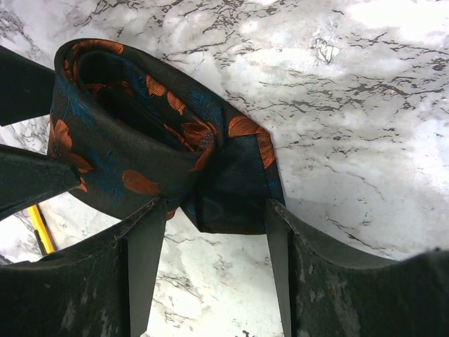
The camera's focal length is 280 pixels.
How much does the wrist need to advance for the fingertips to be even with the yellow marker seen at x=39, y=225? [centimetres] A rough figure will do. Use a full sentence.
The approach depth from the fingertips to the yellow marker seen at x=39, y=225 is about 6 cm.
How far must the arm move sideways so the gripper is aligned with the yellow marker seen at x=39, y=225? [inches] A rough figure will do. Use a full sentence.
The left-right offset of the yellow marker seen at x=39, y=225 with respect to the end effector is 8 in left.
